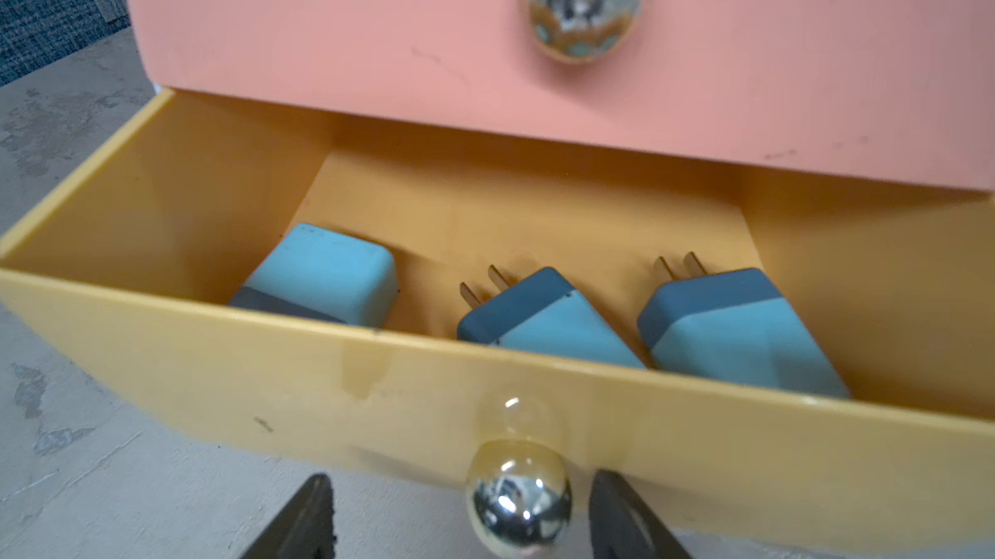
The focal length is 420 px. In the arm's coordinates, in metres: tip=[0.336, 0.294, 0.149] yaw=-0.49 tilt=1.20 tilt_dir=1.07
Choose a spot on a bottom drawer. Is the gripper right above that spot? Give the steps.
Bottom drawer: at (921, 278)
Where the gripper would land: (466, 500)
Error right in the picture ~ 0.114 m
Error up in the picture ~ 0.043 m
Picture right, in the arm's axes = (cos(yaw), sin(yaw)) = (cos(-0.49), sin(-0.49)) = (0.882, -0.471)
Picture up, in the arm's axes = (-sin(yaw), cos(yaw)) = (0.471, 0.882)
Move = error right * picture right + error up * picture up = 0.114 * (0.882, -0.471) + 0.043 * (0.471, 0.882) = (0.121, -0.016) m
Goal = tip + move = (0.336, 0.294) + (0.121, -0.016) = (0.457, 0.278) m
Length of the move = sqrt(0.121**2 + (-0.016)**2) = 0.122 m
Lined up (within 0.02 m)? 0.122 >= 0.02, so no
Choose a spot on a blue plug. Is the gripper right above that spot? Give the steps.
Blue plug: at (742, 317)
Where the gripper would land: (466, 500)
Error right in the picture ~ 0.075 m
Error up in the picture ~ 0.040 m
Picture right, in the arm's axes = (cos(yaw), sin(yaw)) = (cos(-0.49), sin(-0.49)) = (0.882, -0.471)
Picture up, in the arm's axes = (-sin(yaw), cos(yaw)) = (0.471, 0.882)
Move = error right * picture right + error up * picture up = 0.075 * (0.882, -0.471) + 0.040 * (0.471, 0.882) = (0.085, 0.000) m
Goal = tip + move = (0.336, 0.294) + (0.085, 0.000) = (0.421, 0.294) m
Length of the move = sqrt(0.085**2 + 0.000**2) = 0.085 m
Lined up (within 0.02 m)? 0.085 >= 0.02, so no
